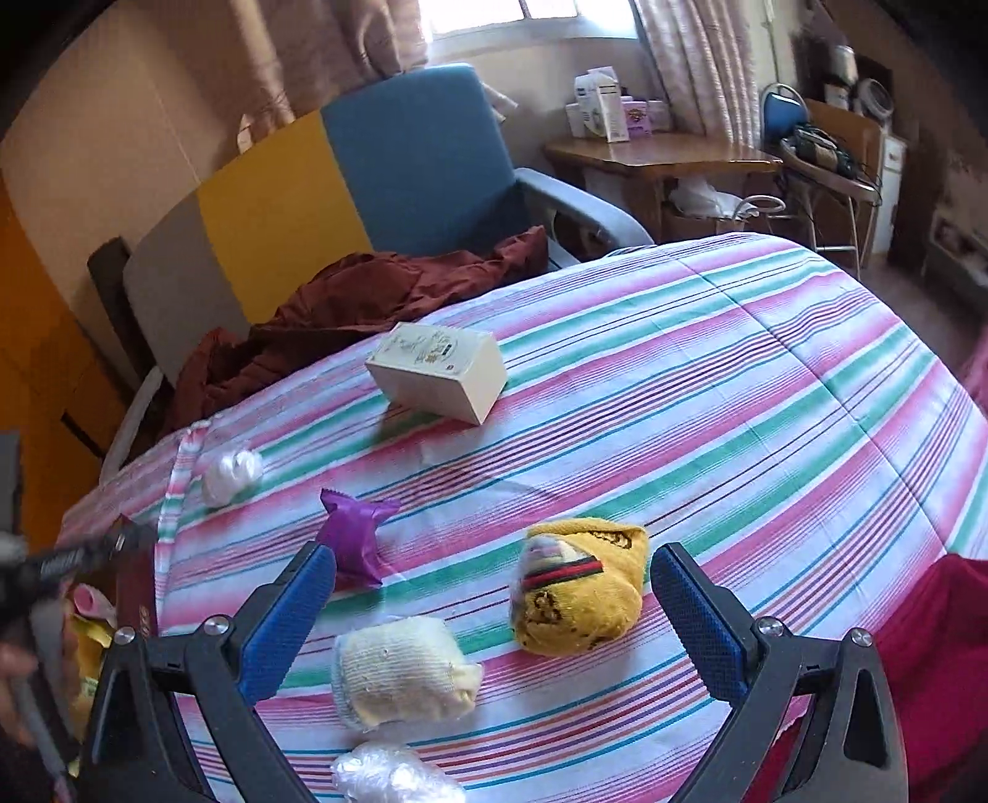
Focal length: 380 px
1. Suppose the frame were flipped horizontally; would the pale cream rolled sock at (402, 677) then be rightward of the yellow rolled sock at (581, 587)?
yes
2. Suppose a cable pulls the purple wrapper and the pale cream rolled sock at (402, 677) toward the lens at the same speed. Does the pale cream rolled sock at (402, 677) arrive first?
yes
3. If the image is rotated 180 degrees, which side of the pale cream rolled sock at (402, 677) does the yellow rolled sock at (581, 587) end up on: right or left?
left
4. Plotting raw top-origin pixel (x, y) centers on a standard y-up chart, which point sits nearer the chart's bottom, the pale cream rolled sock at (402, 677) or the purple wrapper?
the purple wrapper
